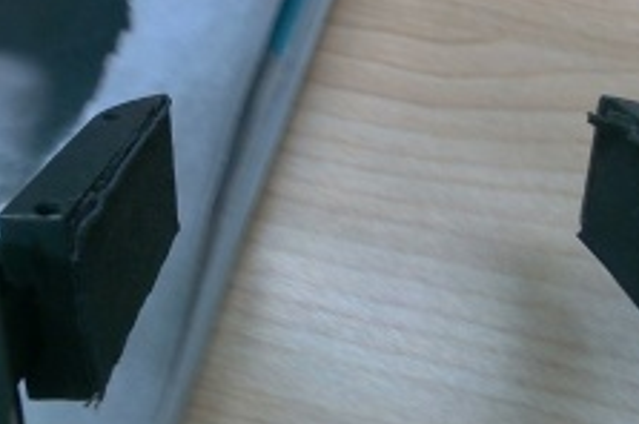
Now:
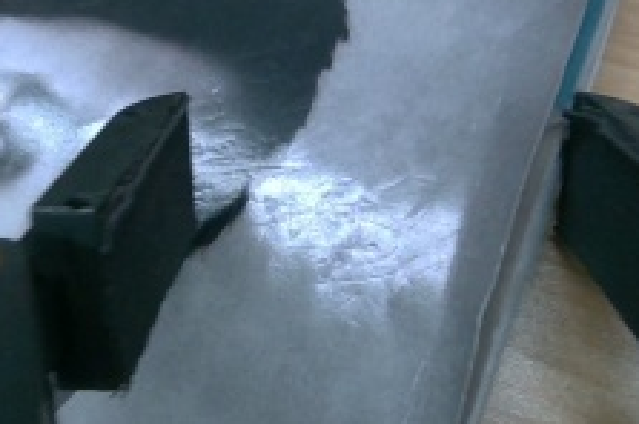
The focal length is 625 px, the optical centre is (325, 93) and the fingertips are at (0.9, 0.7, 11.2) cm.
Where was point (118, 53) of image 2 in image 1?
out of view
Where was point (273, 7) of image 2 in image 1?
[73, 11]
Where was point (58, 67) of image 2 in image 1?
out of view
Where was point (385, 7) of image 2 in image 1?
[160, 1]
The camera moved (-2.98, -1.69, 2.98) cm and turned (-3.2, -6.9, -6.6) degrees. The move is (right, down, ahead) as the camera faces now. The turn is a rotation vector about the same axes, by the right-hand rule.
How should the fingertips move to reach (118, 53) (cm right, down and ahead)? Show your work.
Match in image 1: out of view, so can't triangulate
Estimated depth: about 12.5 cm
Right of the camera = (x - centre x) * depth / focal length = (118 - 325) * 12.5 / 625 = -4.1 cm
Down from the camera = (y - centre y) * depth / focal length = (53 - 93) * 12.5 / 625 = -0.8 cm
Offset = (right, down, depth) - fingertips = (-4.1, -0.8, 12.5) - (0.9, 0.7, 11.2) = (-5.0, -1.5, 1.3) cm
Is that point where the fingertips would close? no
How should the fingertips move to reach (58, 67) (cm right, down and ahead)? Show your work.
Match in image 1: out of view, so can't triangulate
Estimated depth: about 12.6 cm
Right of the camera = (x - centre x) * depth / focal length = (58 - 325) * 12.6 / 625 = -5.4 cm
Down from the camera = (y - centre y) * depth / focal length = (67 - 93) * 12.6 / 625 = -0.5 cm
Offset = (right, down, depth) - fingertips = (-5.4, -0.5, 12.6) - (0.9, 0.7, 11.2) = (-6.3, -1.2, 1.4) cm
Is that point where the fingertips would close? no
